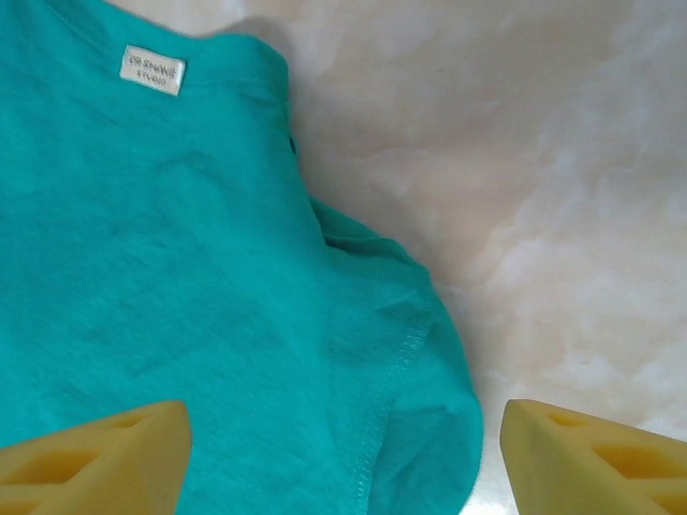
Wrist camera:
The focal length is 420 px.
Input: Sideways adjustment for the sleeve at 428,429?
1) 3.4 cm right
2) 3.4 cm left
Output: 1
Input: remaining end effector advance to the sleeve at 428,429?
1) 2.5 cm
2) 11.8 cm
3) 5.5 cm
Output: 3
Input: Based on the hand-eye camera, up or down to aim at the sleeve at 428,429?
1) up
2) down
Output: 2
